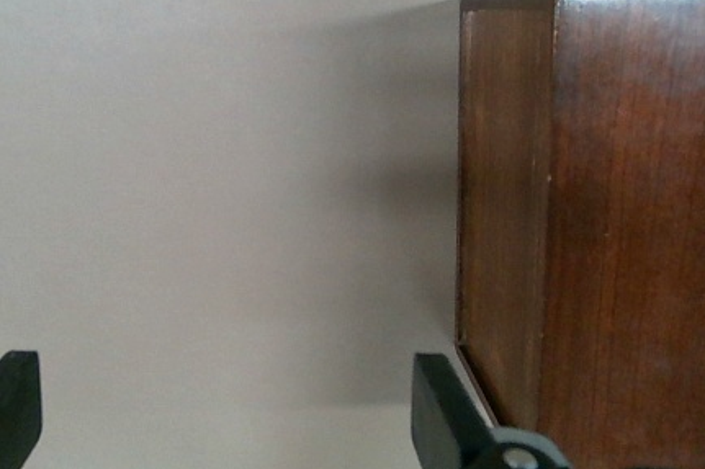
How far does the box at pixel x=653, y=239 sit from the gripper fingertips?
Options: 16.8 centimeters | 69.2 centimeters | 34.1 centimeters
34.1 centimeters
